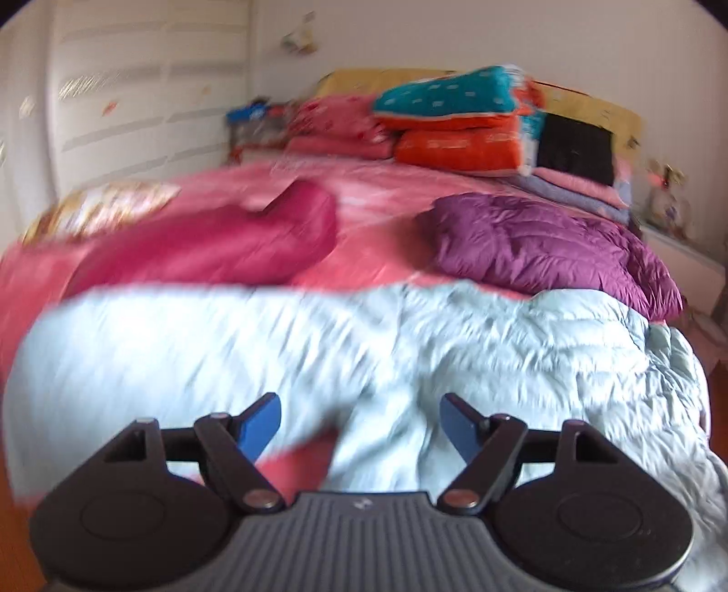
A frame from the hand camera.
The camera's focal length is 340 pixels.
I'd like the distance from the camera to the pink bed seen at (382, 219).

Maybe 68.4 centimetres.

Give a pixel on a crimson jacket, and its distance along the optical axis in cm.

(219, 246), 27.8 centimetres

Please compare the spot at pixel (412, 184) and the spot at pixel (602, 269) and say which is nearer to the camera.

It looks like the spot at pixel (602, 269) is nearer.

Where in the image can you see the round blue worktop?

I'd need a view that shows the round blue worktop, and this one doesn't.

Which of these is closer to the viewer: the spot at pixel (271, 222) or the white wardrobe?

Going with the spot at pixel (271, 222).

